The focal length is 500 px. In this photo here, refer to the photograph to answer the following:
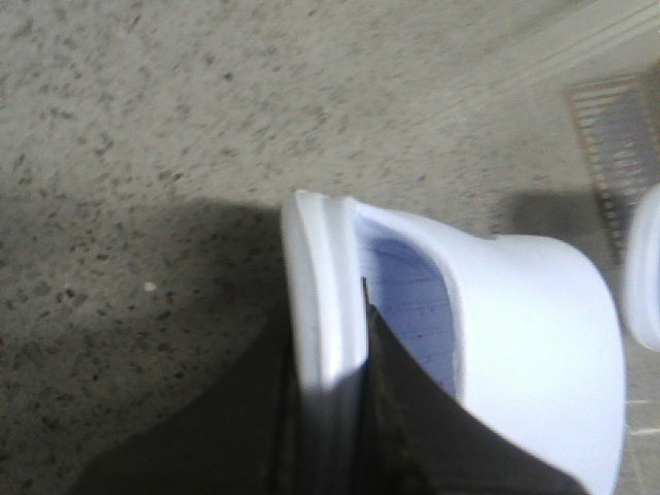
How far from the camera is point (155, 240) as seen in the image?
14.7cm

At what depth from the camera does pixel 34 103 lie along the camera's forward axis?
135 millimetres

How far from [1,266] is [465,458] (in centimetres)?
11.2

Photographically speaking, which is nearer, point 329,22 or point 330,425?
point 330,425

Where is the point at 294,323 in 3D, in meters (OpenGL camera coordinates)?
(-0.007, -0.020, -0.104)

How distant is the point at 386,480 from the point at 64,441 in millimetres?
87

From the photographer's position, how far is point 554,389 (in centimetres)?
15.7

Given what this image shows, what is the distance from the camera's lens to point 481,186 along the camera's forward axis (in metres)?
0.283

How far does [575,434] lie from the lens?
0.162 metres

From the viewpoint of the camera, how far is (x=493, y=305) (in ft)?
0.491

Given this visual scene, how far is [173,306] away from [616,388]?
0.489 ft

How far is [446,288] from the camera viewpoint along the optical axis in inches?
5.78

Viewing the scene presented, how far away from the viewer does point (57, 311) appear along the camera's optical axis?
4.93 inches

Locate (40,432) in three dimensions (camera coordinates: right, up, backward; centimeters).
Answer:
(-6.6, -4.7, -11.6)

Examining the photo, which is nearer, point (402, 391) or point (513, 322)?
point (402, 391)

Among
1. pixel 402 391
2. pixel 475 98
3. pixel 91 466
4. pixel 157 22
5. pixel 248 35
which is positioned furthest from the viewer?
pixel 475 98

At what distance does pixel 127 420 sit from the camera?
12.9cm

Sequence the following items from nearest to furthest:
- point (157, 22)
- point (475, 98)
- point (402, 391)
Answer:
point (402, 391)
point (157, 22)
point (475, 98)

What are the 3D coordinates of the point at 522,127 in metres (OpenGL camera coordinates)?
(0.129, 0.065, -0.342)

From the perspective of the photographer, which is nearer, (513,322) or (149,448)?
(149,448)

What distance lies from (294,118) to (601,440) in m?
0.157

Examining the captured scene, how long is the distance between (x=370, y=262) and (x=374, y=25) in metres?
0.152

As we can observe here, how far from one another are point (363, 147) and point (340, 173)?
2.2 cm
